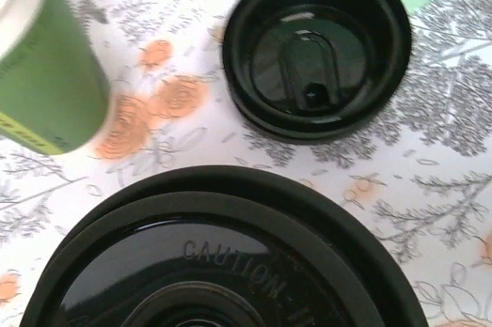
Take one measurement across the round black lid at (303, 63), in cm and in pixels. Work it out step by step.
True size ≈ 8.6 cm
Opposite edges: (224, 63), (407, 63)
Size in pixels = 407 − 224 = 183 px
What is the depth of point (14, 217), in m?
0.230
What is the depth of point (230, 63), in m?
0.183
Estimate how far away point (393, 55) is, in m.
0.170
